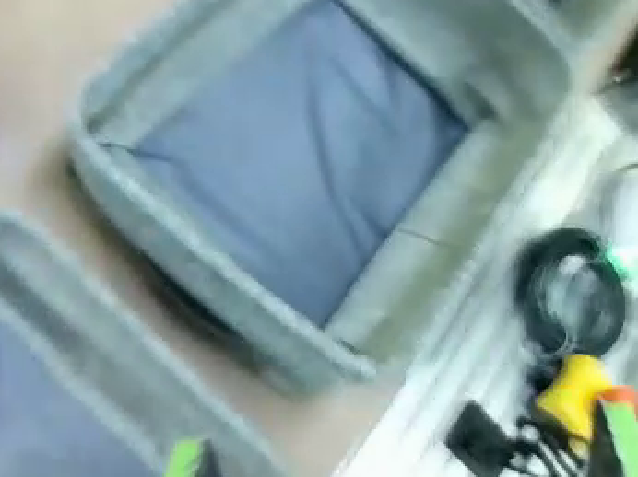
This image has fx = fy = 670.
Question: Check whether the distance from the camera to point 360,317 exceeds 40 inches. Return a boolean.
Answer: False

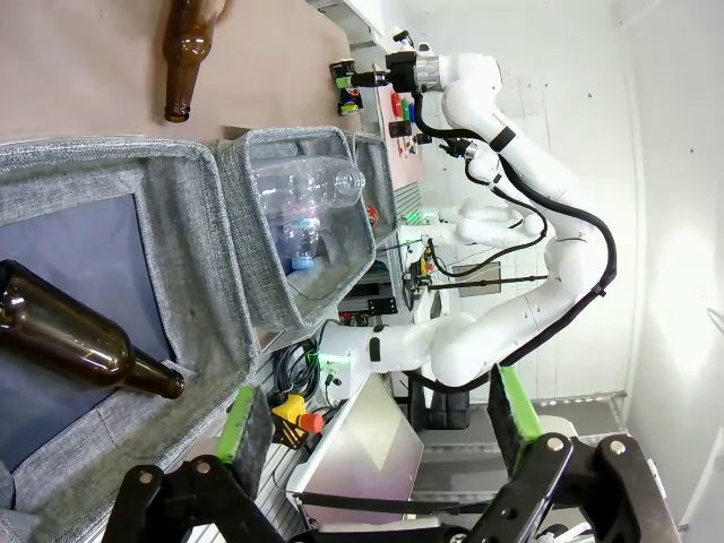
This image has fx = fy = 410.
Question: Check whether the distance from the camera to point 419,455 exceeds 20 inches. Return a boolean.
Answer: True

